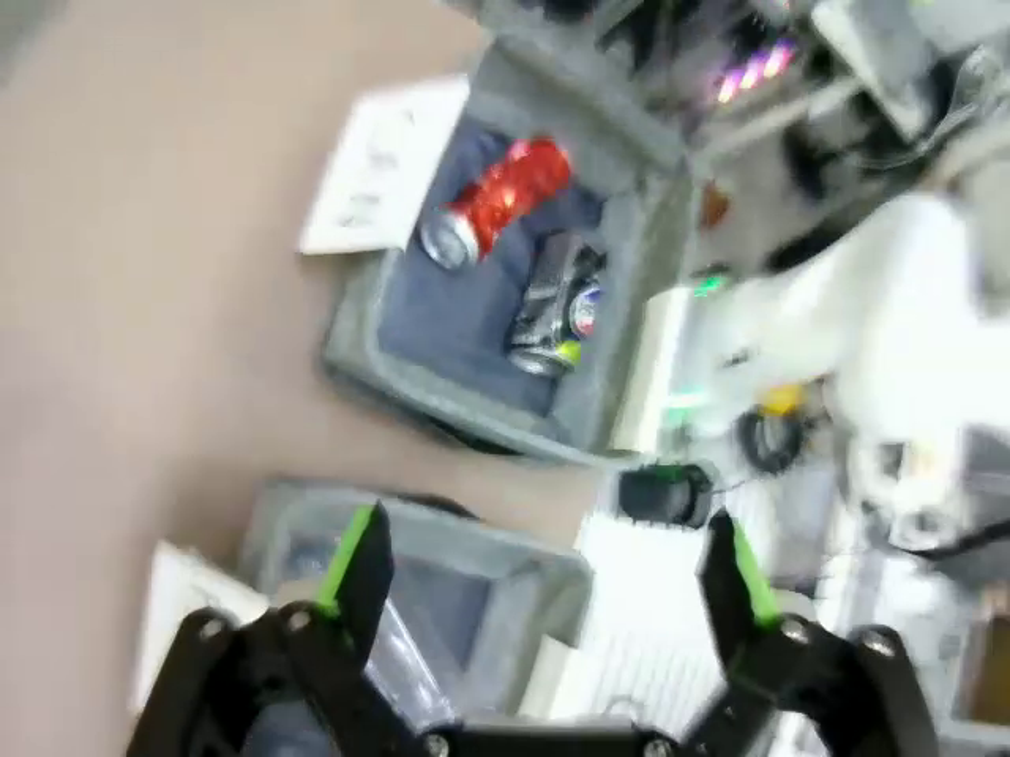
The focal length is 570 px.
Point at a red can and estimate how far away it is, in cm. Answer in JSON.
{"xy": [493, 197], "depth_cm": 40.5}
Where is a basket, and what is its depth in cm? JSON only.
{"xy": [456, 420], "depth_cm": 33.0}
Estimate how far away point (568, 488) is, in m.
0.483
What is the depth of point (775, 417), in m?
0.786
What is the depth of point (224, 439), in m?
0.351
